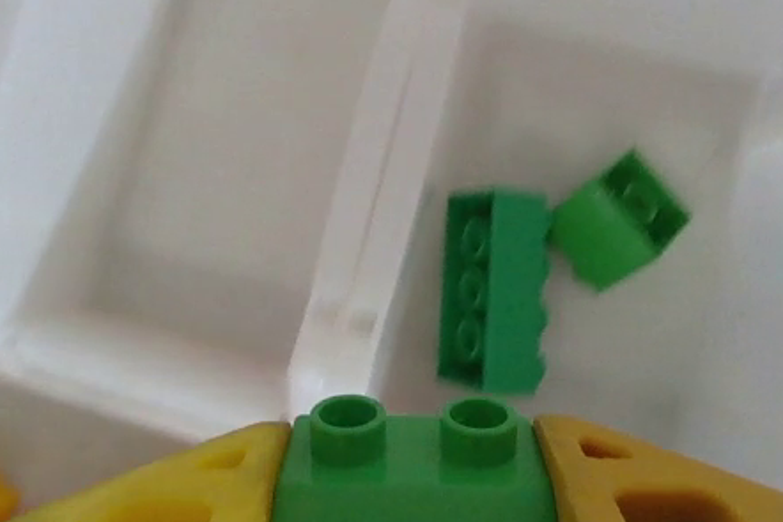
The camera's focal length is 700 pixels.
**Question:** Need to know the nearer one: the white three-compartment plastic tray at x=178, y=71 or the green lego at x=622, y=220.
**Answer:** green lego

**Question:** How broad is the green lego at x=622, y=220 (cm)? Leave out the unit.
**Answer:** 3.9

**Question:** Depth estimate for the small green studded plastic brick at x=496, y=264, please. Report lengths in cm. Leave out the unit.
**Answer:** 21.5

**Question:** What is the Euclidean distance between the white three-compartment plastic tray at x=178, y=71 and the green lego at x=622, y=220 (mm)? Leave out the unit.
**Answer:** 173

